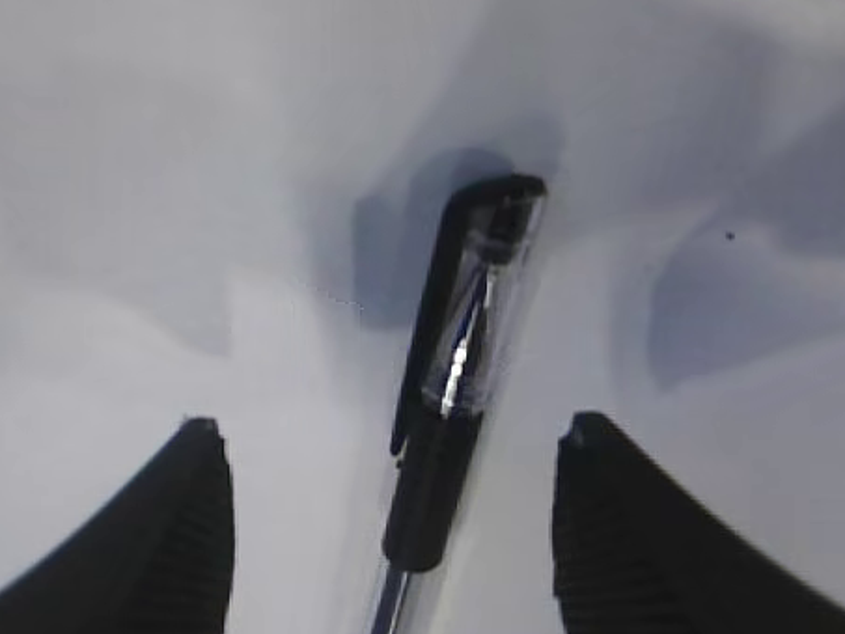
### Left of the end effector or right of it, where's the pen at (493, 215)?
The answer is right.

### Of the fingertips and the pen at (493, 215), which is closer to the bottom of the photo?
The fingertips are nearer the bottom of the photo than the pen at (493, 215).

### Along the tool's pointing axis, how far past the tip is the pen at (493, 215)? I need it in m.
Roughly 0.015 meters ahead of the tips.

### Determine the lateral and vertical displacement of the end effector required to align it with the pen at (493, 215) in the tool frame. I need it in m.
Move 0.015 meters to the right and 0.026 meters up.

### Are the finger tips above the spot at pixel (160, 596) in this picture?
Yes.

